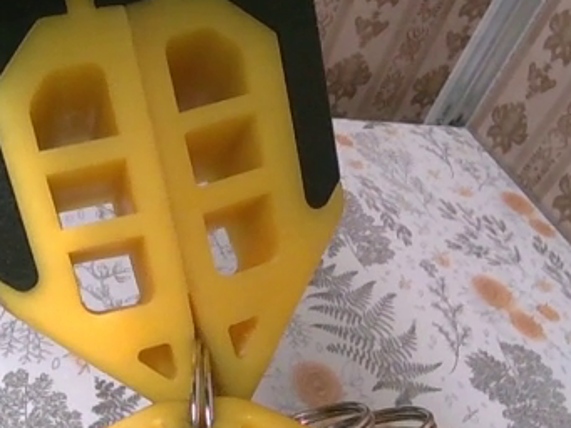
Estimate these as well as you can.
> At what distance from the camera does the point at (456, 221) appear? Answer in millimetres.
The camera is 725 mm from the point at (456, 221).
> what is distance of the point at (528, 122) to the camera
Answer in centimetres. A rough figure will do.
The point at (528, 122) sits about 87 cm away.
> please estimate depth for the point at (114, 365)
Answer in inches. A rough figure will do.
It's roughly 4 in from the lens.
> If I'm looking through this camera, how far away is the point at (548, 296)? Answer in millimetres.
It's about 679 mm away.
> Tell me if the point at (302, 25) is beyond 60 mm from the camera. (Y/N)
Y
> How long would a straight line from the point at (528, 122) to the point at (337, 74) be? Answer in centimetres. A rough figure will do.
Estimated: 25 cm.
